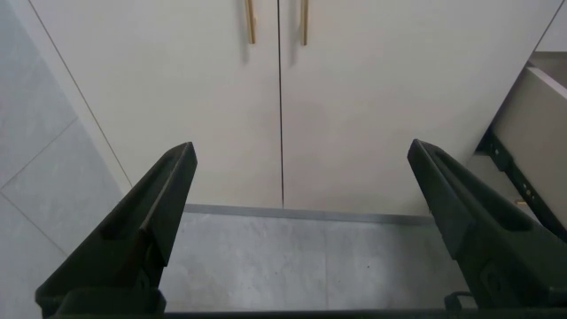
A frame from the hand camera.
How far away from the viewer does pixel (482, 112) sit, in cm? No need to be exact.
54 cm

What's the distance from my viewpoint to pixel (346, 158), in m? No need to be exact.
0.64 m

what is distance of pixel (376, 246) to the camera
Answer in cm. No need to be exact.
80 cm

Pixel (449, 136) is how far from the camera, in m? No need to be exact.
0.58 m

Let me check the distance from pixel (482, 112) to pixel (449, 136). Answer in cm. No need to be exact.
7 cm

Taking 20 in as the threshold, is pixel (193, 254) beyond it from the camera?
Yep

